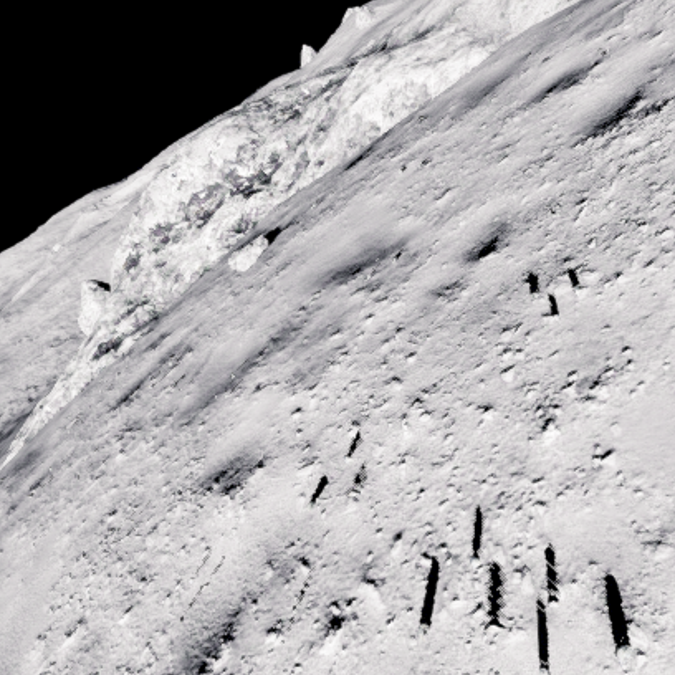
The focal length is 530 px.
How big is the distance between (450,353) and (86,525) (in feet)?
11.6

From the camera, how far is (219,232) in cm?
921

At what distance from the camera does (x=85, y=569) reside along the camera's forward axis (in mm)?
4316

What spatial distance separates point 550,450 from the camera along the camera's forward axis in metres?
2.24

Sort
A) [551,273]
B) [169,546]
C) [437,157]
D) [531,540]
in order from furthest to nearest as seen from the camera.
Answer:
[437,157] → [169,546] → [551,273] → [531,540]

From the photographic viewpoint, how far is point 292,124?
32.1ft

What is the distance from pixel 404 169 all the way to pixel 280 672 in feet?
14.5

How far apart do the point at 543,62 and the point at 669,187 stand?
291 centimetres

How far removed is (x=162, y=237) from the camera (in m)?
10.4

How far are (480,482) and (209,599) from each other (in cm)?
176

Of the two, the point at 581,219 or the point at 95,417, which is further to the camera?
the point at 95,417

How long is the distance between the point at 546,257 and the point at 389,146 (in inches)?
155

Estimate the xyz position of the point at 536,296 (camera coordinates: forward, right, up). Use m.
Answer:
(2.85, 1.12, 0.24)

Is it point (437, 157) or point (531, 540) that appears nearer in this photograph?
point (531, 540)

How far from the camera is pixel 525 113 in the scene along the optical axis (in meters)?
4.40

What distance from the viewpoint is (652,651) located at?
1646 millimetres

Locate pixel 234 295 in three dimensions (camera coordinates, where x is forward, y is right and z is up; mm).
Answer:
(6470, -1198, 539)

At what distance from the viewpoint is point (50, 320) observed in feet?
205

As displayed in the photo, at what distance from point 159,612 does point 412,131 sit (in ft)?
17.3

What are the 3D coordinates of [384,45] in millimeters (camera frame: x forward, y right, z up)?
(10383, 991, 6036)

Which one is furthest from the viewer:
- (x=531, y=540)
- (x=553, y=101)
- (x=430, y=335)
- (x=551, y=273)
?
(x=553, y=101)

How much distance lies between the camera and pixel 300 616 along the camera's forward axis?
2.68m
